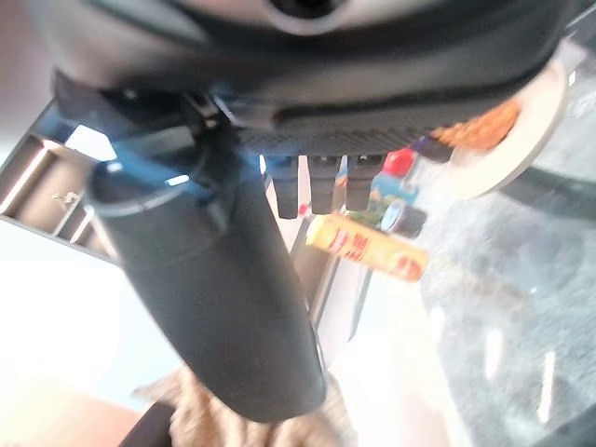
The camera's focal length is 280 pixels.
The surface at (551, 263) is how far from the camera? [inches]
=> approx. 10.7 in
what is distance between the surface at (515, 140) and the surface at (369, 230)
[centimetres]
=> approx. 23.1 cm
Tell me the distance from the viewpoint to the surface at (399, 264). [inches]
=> approx. 18.9 in
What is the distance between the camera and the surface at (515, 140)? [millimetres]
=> approx. 343 mm
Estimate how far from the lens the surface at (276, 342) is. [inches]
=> approx. 3.1 in
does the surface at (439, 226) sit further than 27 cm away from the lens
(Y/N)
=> Y
